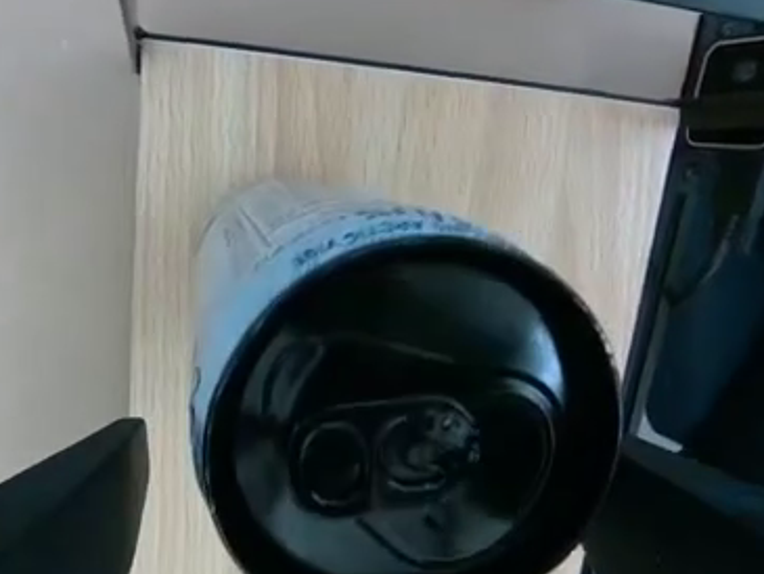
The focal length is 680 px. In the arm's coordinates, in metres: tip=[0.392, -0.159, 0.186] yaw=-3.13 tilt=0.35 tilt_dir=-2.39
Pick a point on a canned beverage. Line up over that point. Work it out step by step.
Canned beverage: at (405, 409)
Where the gripper would land: (355, 450)
Gap right in the image: about 0.001 m
Gap up in the image: about 0.010 m
Image right, in the arm's axes = (cos(yaw), sin(yaw)) = (cos(-3.13), sin(-3.13)) = (-1.000, -0.012)
Image up, in the arm's axes = (-sin(yaw), cos(yaw)) = (0.012, -1.000)
Move = gap right * image right + gap up * image up = 0.001 * (-1.000, -0.012) + 0.010 * (0.012, -1.000) = (-0.001, -0.010) m
New position = tip + move = (0.392, -0.159) + (-0.001, -0.010) = (0.391, -0.169) m
Length of the move = sqrt((-0.001)^2 + (-0.010)^2) = 0.010 m
Already lined up (within 0.02 m)? 0.010 < 0.02, so yes
